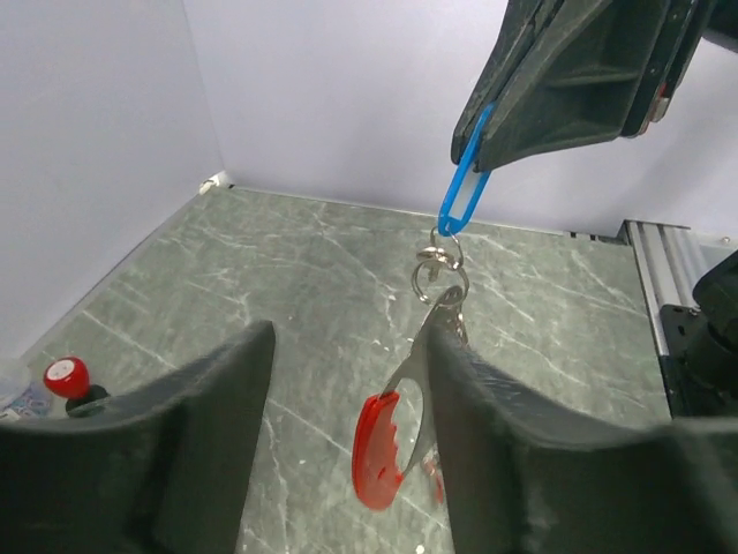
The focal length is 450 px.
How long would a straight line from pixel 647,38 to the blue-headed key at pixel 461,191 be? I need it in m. 0.089 m
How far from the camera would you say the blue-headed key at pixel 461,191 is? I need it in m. 0.153 m
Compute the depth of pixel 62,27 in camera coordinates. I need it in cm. 51.9 cm
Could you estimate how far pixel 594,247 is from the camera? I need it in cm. 66.4 cm
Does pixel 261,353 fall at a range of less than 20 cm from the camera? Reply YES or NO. YES
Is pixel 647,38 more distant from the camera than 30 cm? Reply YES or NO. NO
